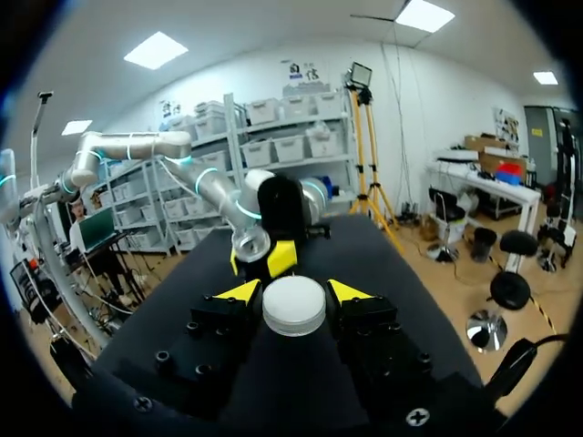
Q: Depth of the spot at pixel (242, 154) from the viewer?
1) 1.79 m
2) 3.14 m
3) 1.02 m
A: 1
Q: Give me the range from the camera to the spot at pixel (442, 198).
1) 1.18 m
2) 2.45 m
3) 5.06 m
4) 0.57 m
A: 1
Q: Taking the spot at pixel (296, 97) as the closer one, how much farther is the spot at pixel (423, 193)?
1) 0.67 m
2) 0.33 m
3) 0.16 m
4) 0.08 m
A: 1
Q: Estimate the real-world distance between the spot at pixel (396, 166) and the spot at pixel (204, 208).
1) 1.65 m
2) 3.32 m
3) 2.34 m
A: 3
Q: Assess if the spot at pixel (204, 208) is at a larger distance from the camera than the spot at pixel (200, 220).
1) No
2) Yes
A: 1
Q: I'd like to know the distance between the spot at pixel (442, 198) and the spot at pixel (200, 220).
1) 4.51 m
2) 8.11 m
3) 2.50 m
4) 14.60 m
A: 3
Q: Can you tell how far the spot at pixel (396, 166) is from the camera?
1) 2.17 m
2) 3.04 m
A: 1
